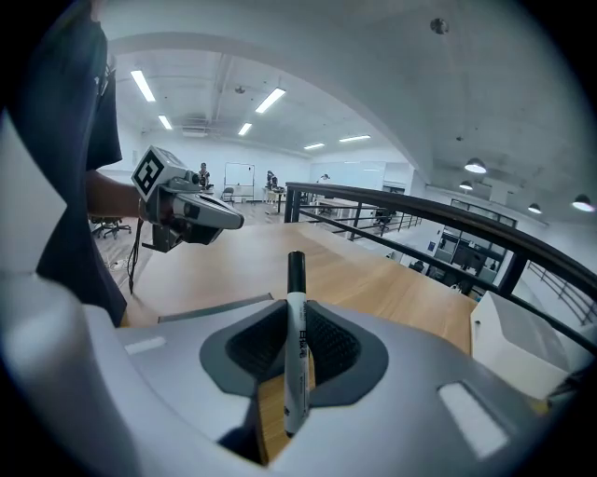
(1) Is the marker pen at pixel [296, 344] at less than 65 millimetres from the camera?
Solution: No
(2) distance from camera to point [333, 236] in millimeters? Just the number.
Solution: 727
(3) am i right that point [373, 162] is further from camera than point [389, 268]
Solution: Yes
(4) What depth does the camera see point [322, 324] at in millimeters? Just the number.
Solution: 82
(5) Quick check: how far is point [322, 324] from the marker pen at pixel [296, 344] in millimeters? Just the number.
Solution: 33
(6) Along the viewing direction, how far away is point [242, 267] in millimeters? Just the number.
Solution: 376
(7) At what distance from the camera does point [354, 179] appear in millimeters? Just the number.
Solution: 5104
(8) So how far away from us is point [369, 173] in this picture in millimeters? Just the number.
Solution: 4685
